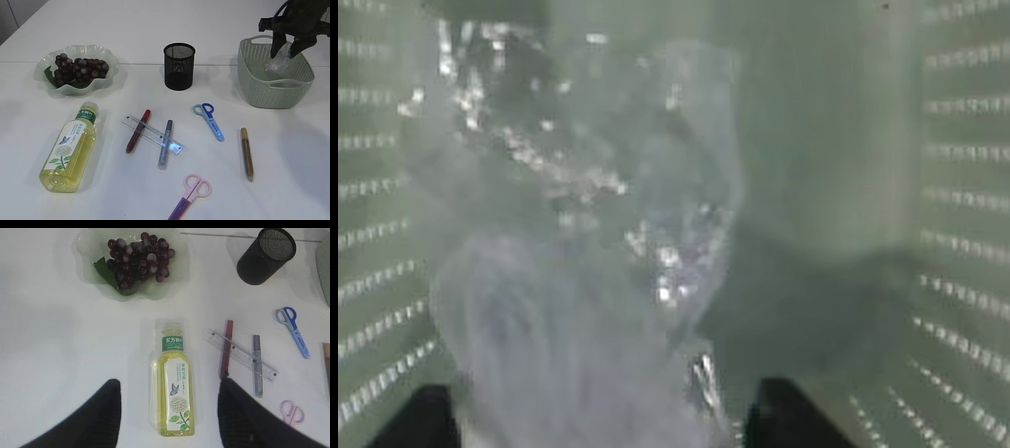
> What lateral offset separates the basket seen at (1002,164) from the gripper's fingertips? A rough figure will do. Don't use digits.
nine centimetres right
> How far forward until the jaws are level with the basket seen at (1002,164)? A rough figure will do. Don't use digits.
nine centimetres
